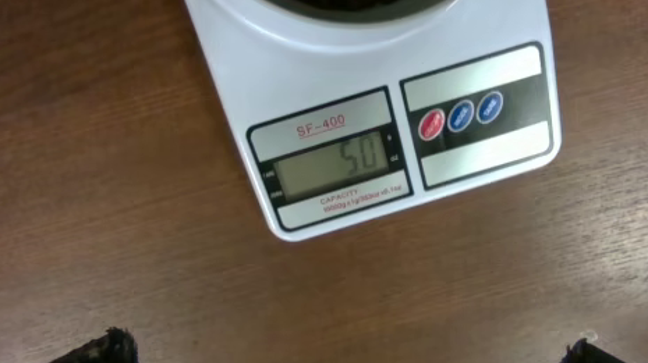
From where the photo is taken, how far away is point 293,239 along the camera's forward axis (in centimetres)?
22.8

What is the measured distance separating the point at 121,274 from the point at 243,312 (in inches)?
2.65

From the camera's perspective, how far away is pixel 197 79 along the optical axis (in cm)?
22.9

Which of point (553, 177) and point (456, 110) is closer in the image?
point (456, 110)

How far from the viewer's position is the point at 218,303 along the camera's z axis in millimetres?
252

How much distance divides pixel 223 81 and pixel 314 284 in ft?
0.384

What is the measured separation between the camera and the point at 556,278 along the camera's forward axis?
0.823 ft

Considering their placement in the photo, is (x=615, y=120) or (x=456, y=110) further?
(x=615, y=120)

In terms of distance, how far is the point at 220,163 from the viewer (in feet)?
0.776

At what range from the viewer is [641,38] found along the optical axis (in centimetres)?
22.5

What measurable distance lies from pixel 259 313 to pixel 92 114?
0.438 ft

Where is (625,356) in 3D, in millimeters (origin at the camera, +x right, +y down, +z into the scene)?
(188, 109, 262)

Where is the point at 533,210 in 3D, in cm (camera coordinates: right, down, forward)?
(11.6, 1.6, 24.3)

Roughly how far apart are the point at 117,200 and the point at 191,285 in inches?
2.30

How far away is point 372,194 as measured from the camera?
223mm

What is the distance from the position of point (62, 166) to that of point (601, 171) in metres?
0.284

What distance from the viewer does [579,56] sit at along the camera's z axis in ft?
0.744

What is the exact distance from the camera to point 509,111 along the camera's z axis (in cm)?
21.3

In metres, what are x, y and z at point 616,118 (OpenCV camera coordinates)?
(0.158, -0.034, 0.233)

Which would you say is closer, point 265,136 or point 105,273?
point 265,136

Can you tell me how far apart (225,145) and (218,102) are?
0.021m
